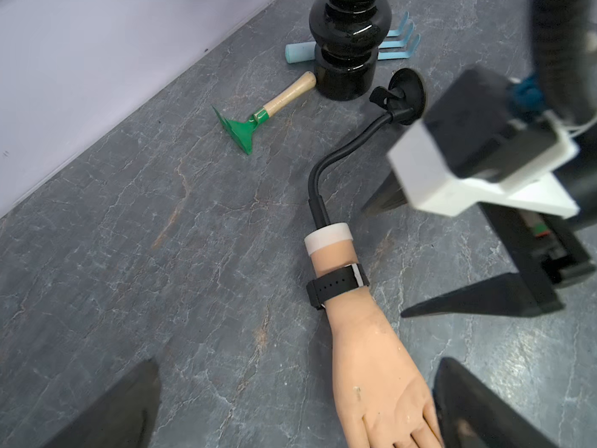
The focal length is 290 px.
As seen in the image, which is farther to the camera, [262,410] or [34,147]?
[34,147]

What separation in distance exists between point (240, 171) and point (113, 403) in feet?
1.084

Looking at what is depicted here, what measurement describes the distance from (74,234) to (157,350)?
0.184 metres

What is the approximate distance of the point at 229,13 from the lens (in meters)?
0.488

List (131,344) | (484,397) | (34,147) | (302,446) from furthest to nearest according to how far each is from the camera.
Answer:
(34,147), (131,344), (302,446), (484,397)

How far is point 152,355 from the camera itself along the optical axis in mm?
299

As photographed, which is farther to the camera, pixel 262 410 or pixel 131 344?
pixel 131 344

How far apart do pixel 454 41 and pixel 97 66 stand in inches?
21.56

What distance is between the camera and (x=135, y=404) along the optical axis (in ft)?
0.268

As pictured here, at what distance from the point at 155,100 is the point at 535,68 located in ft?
1.599

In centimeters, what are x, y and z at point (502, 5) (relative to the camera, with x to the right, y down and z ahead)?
(35.9, -36.0, 49.8)

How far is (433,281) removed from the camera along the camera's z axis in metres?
0.318

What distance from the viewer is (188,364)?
294 mm

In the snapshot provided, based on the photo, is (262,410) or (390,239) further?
(390,239)

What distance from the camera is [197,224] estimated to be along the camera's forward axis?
355mm

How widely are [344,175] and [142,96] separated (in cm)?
34.3

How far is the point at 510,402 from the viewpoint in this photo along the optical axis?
0.274m

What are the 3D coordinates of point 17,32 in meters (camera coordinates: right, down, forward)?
(-0.315, -0.201, 0.305)

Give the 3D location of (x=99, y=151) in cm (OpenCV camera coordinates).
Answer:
(-28.9, -9.8, 40.5)

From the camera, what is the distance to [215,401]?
0.922 ft

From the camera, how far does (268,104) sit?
0.401 m

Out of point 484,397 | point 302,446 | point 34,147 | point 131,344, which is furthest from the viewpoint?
point 34,147

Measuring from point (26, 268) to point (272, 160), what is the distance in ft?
1.069
